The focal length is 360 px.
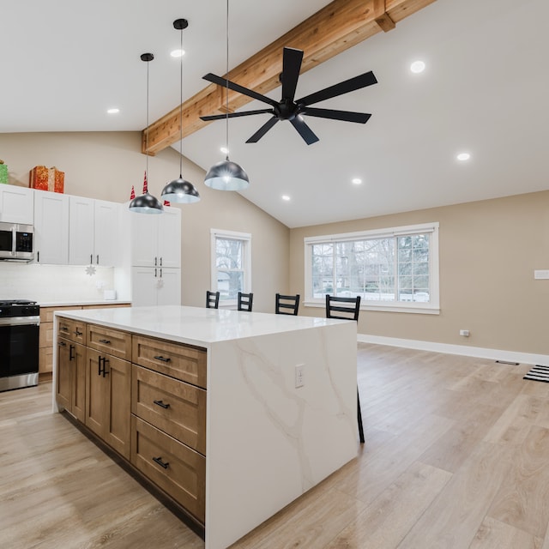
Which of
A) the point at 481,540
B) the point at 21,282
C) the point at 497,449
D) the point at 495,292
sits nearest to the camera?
the point at 481,540

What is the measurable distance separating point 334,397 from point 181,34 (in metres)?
3.18

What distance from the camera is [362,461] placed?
7.52ft

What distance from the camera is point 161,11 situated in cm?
273

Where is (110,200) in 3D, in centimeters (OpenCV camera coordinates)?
(-239, -108, 523)

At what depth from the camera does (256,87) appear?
375cm

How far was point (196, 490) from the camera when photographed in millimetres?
1575

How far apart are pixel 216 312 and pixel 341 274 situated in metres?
4.76

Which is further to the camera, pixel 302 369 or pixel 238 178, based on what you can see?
pixel 238 178

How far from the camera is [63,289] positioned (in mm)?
4832

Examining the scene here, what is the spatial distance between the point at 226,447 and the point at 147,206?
2.33 meters

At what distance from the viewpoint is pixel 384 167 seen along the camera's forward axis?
527 centimetres

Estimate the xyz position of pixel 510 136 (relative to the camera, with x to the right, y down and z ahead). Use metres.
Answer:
(2.75, -1.60, 4.18)

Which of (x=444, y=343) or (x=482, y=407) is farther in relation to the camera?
(x=444, y=343)

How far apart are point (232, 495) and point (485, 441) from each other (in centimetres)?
201

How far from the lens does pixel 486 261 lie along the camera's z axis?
5.44m

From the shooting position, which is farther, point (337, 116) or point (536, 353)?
point (536, 353)

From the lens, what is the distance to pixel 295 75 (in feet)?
8.29

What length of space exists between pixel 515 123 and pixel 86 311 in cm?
479

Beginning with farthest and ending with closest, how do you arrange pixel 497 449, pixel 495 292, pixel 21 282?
pixel 495 292
pixel 21 282
pixel 497 449

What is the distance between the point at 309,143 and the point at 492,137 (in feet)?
8.06

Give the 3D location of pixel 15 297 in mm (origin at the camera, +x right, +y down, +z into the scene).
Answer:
(-3187, 279, 4414)

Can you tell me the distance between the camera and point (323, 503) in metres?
1.85
